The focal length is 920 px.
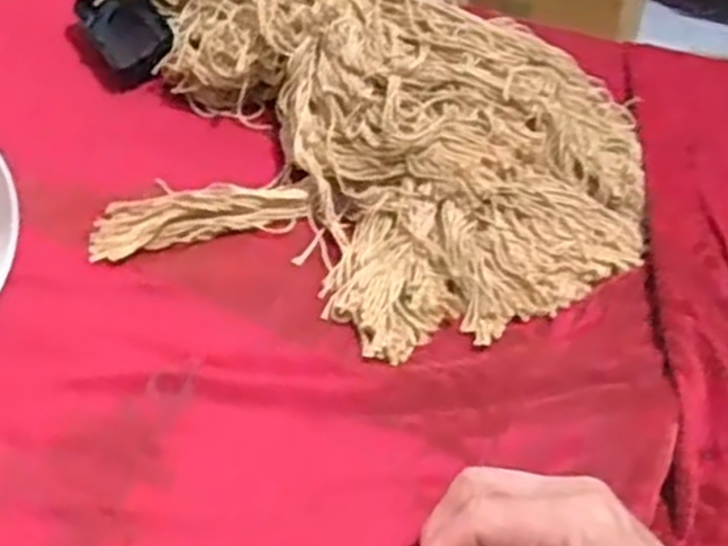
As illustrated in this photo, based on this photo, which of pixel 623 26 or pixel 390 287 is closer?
pixel 390 287

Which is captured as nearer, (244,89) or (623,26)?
(244,89)

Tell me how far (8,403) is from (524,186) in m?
0.309

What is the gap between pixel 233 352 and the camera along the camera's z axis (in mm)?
505

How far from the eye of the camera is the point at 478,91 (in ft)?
1.838

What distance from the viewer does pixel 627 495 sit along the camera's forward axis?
438 millimetres

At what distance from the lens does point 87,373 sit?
499mm

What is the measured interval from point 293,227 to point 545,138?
0.164 metres

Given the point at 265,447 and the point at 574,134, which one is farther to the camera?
the point at 574,134

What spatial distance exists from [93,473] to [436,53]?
1.067 feet

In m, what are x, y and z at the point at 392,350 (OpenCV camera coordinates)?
(0.015, 0.042, 0.499)

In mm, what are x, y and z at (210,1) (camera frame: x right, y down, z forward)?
(-115, -202, 687)

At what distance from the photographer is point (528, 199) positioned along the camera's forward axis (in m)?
0.539

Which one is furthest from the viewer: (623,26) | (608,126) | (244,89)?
(623,26)

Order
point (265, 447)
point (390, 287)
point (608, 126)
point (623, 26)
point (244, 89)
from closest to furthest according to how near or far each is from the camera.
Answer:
point (265, 447) < point (390, 287) < point (608, 126) < point (244, 89) < point (623, 26)

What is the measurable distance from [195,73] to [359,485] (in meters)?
0.337

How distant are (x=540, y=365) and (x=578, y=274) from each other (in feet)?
0.220

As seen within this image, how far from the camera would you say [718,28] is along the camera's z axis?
2201mm

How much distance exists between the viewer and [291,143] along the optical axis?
1.992ft

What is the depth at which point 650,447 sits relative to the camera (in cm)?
45.4

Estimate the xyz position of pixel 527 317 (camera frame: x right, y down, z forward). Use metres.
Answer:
(0.091, 0.025, 0.509)

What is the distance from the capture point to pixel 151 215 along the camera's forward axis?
567mm

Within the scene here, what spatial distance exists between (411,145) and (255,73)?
14.6 cm
